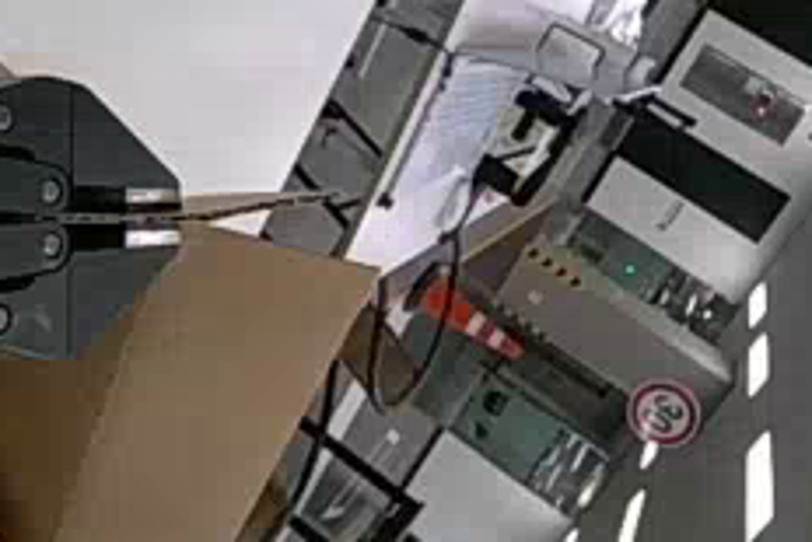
width across the round sign: 42 centimetres
the round sign observed depth: 490 centimetres
